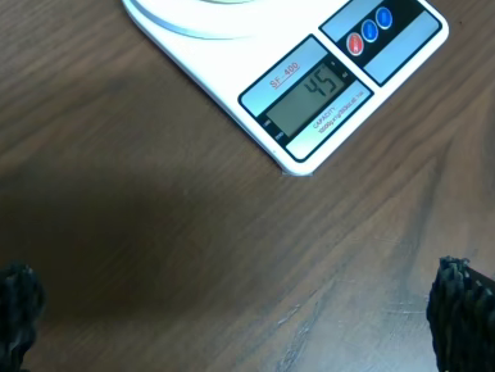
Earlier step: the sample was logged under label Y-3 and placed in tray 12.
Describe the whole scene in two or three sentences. A white digital scale sits at the top of the picture on a dark brown wood-grain surface. It has a small display and a few round buttons. Two dark, rough-textured gripper fingertips show at the lower left and lower right edges.
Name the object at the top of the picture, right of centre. A white digital scale.
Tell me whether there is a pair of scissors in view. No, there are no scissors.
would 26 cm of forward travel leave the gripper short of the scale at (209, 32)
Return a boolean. False
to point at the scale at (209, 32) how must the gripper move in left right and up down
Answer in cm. Left: 1.8 cm; up: 2.0 cm.
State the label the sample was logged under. The sample was logged under label Y-3.
